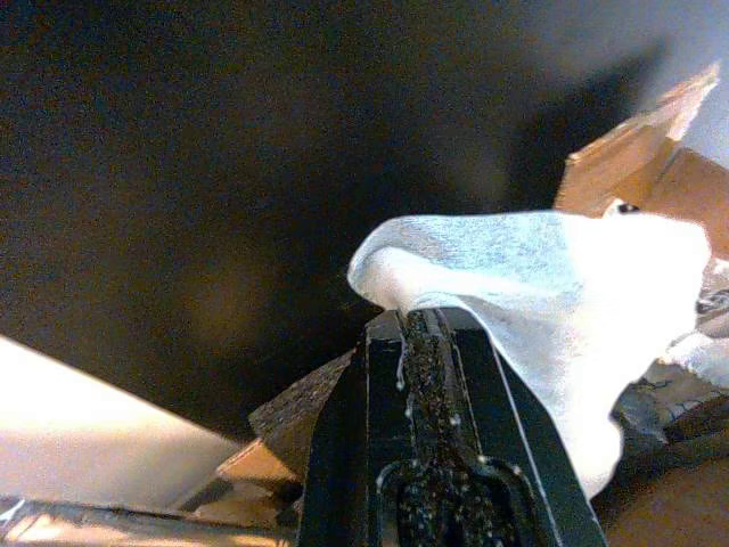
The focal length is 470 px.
- Given 4 cm, is the point at (x=385, y=448) nearer the camera than that? Write 1 for yes and 0 for no.
- 0
- Need depth of the point at (x=79, y=506) from the camera. Use cm.
- approximately 24.6 cm
- how far away is the point at (x=669, y=203) from the camera in this shot
Use cm.
- approximately 42.4 cm
- The point at (x=40, y=500) — depth in cm?
- approximately 22.8 cm
- how far apart the point at (x=385, y=448) and the point at (x=79, y=506)
Use cm.
- approximately 26.2 cm
- depth of the point at (x=52, y=499)
Use cm.
- approximately 23.5 cm
- I'd like to know the distance between the point at (x=669, y=203) and the point at (x=367, y=423). Use cm.
- approximately 46.1 cm
- How much distance separates the camera from the point at (x=367, y=423) in cm?
- approximately 6.5 cm
